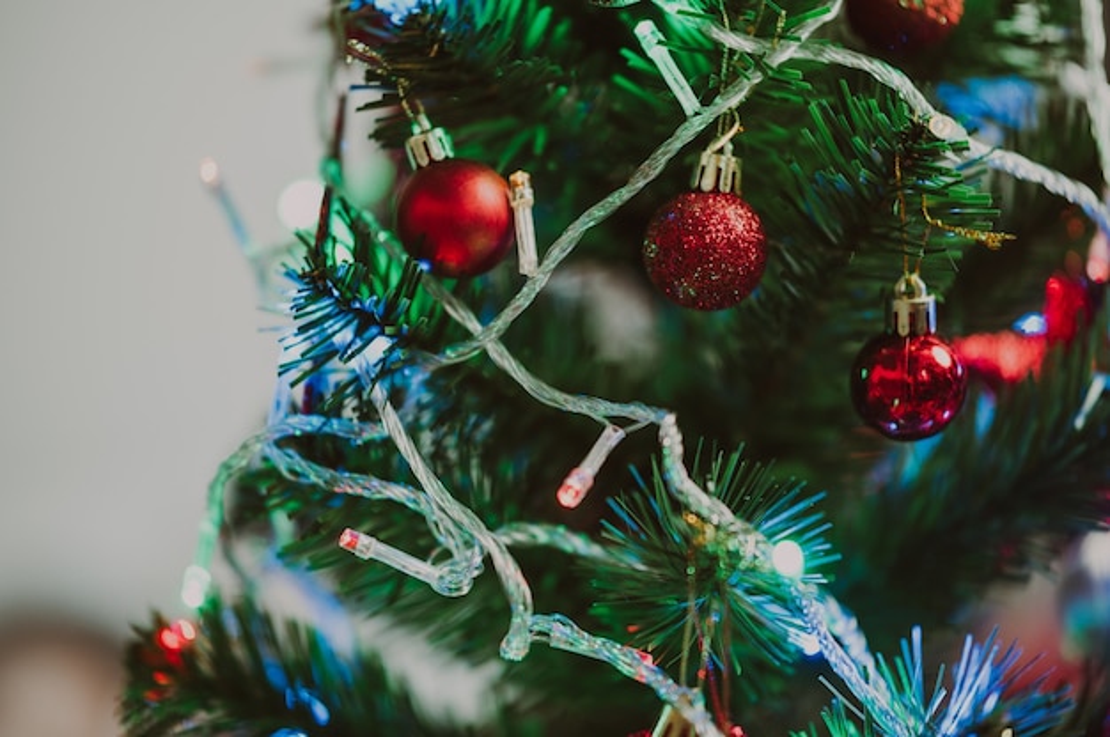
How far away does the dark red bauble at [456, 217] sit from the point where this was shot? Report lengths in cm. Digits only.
42.1
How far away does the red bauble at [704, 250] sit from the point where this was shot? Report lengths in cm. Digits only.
41.0
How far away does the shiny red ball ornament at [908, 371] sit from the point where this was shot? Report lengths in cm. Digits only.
41.8
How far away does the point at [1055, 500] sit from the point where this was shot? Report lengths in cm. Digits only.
48.5
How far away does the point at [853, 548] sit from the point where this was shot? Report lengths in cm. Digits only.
49.9
